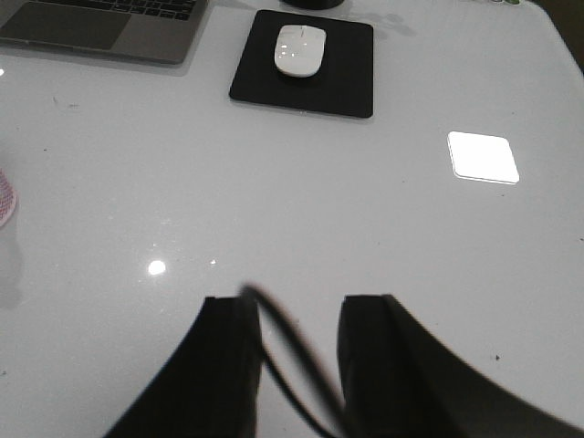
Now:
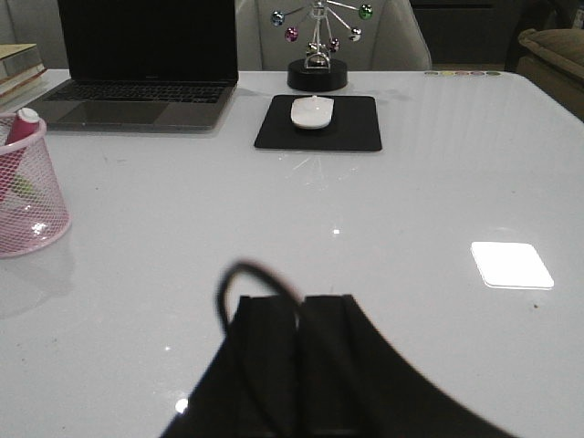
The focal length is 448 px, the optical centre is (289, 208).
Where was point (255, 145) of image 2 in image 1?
[231, 95]
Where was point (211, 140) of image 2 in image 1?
[180, 80]
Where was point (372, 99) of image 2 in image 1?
[371, 28]
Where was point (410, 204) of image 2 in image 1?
[393, 202]
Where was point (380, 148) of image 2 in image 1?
[370, 113]
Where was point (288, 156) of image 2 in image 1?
[268, 115]
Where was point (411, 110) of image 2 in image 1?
[412, 53]
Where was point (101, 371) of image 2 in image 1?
[57, 416]
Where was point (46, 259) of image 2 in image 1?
out of view
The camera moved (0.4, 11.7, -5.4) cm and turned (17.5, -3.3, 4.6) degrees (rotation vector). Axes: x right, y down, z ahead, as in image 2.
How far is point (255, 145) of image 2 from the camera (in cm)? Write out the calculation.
Same point in image 1: (231, 95)
Lens distortion: small
Corrected for the turn = (231, 95) rotated by (-17.5, 3.3, -4.6) degrees = (255, 238)
Disparity in y = 238 - 145 = 93 px
Pixels from centre = 238 - 208 = 30 px
Depth = (focal length * move down - pixels from centre * move ahead) / disparity = (448 * 11.7 - 30 * (-5.4)) / 93 = (5241.6 - (-162)) / 93 = 5403.6 / 93 = 58.1 cm
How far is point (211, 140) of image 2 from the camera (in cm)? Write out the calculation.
Same point in image 1: (180, 80)
Lens distortion: small
Corrected for the turn = (180, 80) rotated by (-17.5, 3.3, -4.6) degrees = (206, 228)
Disparity in y = 228 - 140 = 88 px
Pixels from centre = 228 - 208 = 20 px
Depth = (focal length * move down - pixels from centre * move ahead) / disparity = (448 * 11.7 - 20 * (-5.4)) / 88 = (5241.6 - (-108)) / 88 = 5349.6 / 88 = 60.8 cm
